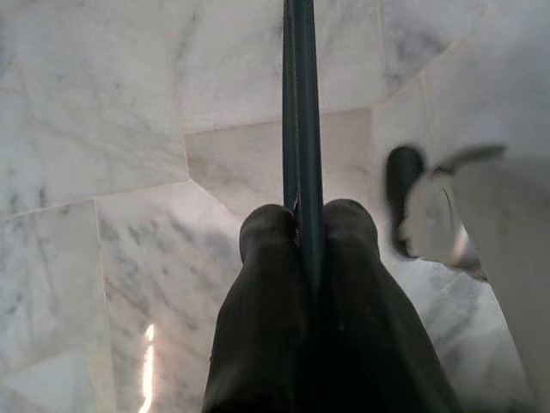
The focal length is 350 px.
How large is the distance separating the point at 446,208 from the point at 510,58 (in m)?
0.440

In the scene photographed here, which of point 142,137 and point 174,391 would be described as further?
point 174,391

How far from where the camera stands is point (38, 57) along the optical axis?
646 millimetres

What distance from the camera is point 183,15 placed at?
23.61 inches

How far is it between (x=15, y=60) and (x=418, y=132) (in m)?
0.764

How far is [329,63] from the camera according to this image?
584 millimetres

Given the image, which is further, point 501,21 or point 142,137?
point 142,137

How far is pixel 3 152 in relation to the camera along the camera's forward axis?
0.692 m

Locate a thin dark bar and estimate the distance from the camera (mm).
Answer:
(301,103), 79 mm

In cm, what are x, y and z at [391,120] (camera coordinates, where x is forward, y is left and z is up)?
(58.7, -19.8, 14.5)

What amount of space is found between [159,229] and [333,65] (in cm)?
44.5

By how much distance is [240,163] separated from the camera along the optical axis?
63.4cm

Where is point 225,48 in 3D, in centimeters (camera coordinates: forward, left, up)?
(60.2, 8.8, 27.6)

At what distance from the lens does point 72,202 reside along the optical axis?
0.692 m

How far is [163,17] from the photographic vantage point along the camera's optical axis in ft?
1.983

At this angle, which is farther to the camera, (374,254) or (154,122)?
(154,122)

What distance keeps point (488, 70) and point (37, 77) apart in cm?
81.3

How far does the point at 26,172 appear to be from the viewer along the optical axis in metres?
0.694
